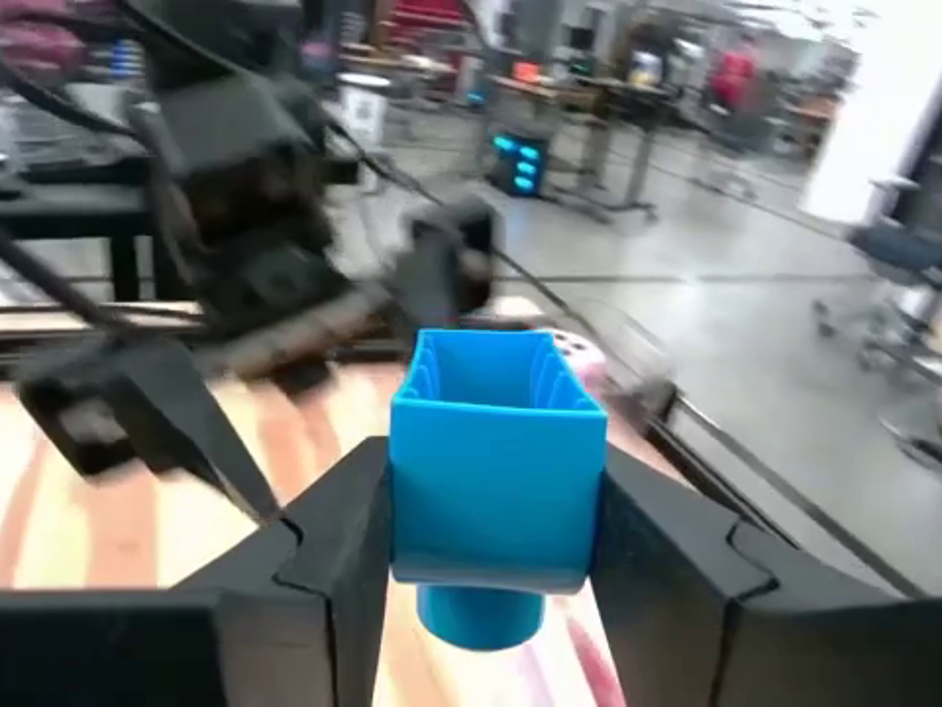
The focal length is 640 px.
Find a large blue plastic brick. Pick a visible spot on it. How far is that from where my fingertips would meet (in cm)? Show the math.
Where the fingertips would meet: pixel (490, 468), depth ≈ 10.9 cm
Large blue plastic brick: pixel (499, 421), depth ≈ 9.2 cm
Ahead = object depth - fingertip depth = 9.2 - 10.9 = -1.7 cm
Right of the fingertips ≈ 0.0 cm
Down from the fingertips ≈ -1.0 cm
Distance = sqrt(ahead^2 + right^2 + down^2) = sqrt((-1.7)^2 + 0.0^2 + (-1.0)^2) = 2.0 cm
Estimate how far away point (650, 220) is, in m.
5.305
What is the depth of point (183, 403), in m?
0.202
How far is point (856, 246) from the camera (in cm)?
348.0
